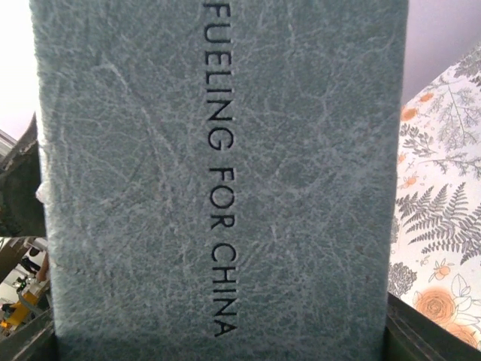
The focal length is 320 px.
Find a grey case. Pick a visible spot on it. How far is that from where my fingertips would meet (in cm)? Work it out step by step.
Where the fingertips would meet: at (225, 298), depth ≈ 9.5 cm
Grey case: at (219, 122), depth ≈ 6.4 cm
Ahead = object depth - fingertip depth = 6.4 - 9.5 = -3.1 cm
Right of the fingertips ≈ -0.2 cm
Down from the fingertips ≈ -4.6 cm
Total distance = sqrt(ahead^2 + right^2 + down^2) = sqrt((-3.1)^2 + (-0.2)^2 + (-4.6)^2) = 5.6 cm
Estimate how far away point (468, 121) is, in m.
0.45
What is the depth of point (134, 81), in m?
0.06
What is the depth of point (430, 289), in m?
0.35
